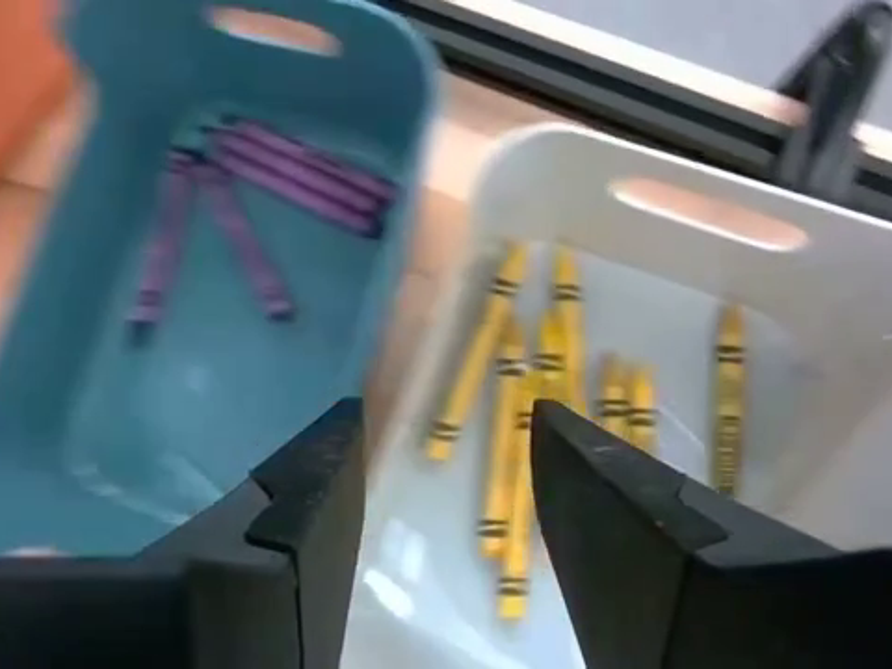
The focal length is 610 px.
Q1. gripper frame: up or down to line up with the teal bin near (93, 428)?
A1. down

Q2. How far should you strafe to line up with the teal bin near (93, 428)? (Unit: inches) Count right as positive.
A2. -5.7

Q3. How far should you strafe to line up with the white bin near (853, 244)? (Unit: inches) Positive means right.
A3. +4.6

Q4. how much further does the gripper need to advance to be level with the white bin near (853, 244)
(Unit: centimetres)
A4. 7.0

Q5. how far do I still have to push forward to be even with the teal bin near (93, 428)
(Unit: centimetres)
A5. 13.1

